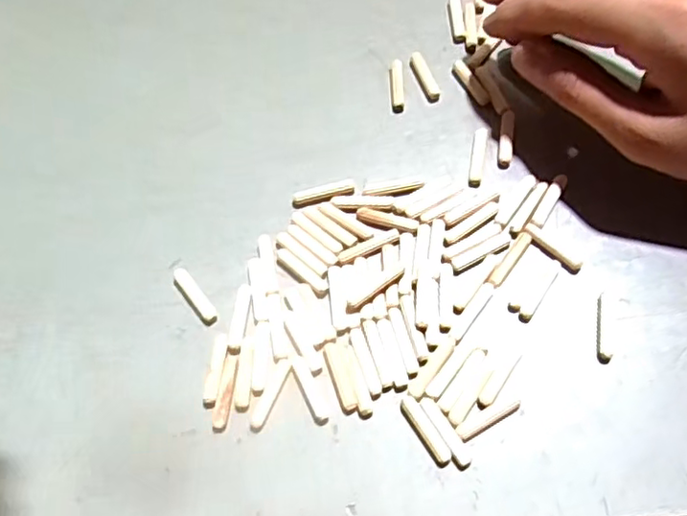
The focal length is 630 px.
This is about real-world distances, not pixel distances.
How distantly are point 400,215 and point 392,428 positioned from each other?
95mm

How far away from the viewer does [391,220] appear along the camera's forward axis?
28.6cm

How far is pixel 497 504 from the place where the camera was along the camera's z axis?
0.770 ft

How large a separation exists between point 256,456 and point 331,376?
0.043 meters

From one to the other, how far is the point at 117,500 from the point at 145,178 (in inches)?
5.88

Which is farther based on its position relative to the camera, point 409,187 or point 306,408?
point 409,187

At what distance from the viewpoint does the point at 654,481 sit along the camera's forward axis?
0.761ft

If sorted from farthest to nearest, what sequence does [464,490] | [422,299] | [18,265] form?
[18,265]
[422,299]
[464,490]

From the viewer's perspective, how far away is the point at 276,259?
284 mm

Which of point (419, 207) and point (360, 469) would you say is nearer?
point (360, 469)

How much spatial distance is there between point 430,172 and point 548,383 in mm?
110

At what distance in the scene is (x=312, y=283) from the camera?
0.278 m

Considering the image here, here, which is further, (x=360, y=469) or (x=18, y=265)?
(x=18, y=265)

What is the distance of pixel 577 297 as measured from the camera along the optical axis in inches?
10.43

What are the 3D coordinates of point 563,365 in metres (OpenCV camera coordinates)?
(0.091, 0.044, 0.255)

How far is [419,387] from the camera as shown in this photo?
0.835 feet

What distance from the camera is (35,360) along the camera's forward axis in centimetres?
27.8

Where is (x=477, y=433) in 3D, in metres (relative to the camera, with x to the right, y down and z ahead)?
(0.053, 0.069, 0.246)

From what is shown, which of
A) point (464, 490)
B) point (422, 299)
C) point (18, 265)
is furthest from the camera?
point (18, 265)

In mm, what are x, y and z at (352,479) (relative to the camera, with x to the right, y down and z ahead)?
(3, 86, 246)

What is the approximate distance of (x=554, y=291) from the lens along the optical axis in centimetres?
26.7

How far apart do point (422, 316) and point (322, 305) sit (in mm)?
44

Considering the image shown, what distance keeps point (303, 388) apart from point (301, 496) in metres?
0.041
